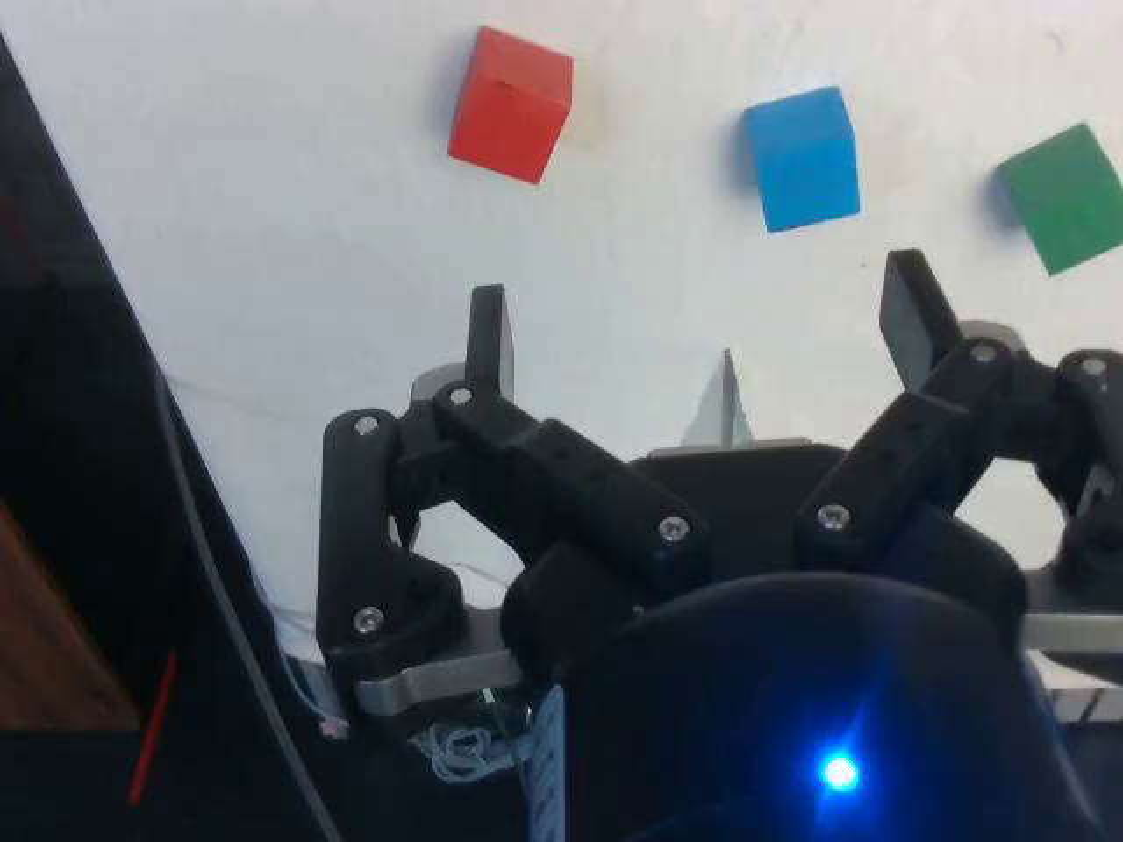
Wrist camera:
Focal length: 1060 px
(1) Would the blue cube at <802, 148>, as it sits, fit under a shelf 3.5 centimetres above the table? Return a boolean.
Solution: false
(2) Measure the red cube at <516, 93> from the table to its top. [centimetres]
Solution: 5.1 centimetres
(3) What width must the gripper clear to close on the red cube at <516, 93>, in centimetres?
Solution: 5.1 centimetres
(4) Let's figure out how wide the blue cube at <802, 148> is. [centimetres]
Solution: 4.8 centimetres
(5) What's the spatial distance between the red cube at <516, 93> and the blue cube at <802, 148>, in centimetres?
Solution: 14.5 centimetres
